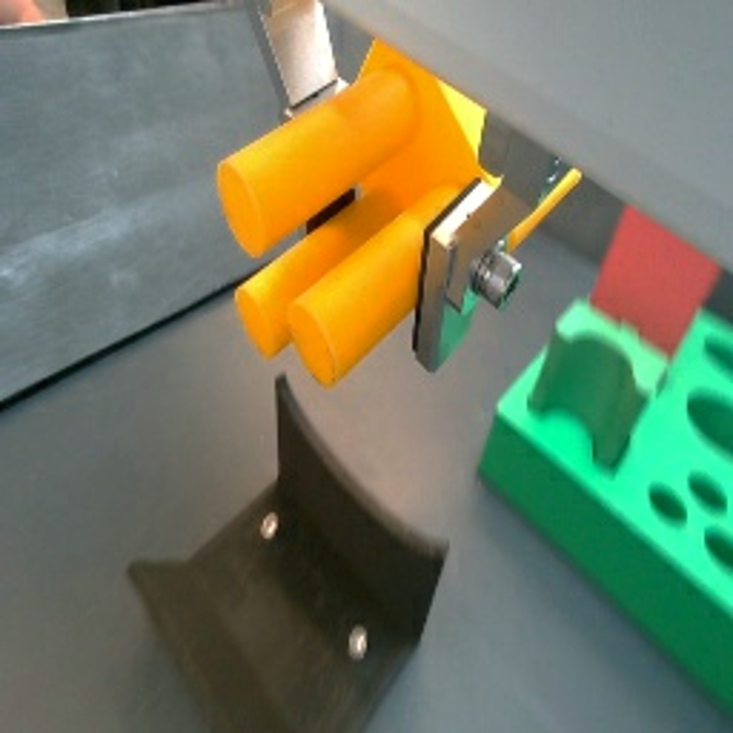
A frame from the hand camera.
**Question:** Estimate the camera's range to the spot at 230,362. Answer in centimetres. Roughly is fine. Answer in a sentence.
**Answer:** Relative to the camera, the spot at 230,362 sits at a depth of 37 cm.

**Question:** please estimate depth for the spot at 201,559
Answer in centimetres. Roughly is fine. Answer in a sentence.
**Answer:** From where the picture was taken, the spot at 201,559 is about 26 cm away.

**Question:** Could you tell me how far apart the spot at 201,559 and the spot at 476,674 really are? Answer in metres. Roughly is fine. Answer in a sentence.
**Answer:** The 3D distance between the spot at 201,559 and the spot at 476,674 comes to 0.17 m.

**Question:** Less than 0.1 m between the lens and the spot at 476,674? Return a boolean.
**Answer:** False

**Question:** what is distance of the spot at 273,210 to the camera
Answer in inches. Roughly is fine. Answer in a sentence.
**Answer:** In this image, the depth of the spot at 273,210 is roughly 4 in.

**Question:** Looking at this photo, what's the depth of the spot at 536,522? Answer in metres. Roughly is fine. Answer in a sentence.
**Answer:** The spot at 536,522 is at a depth of 0.30 m.

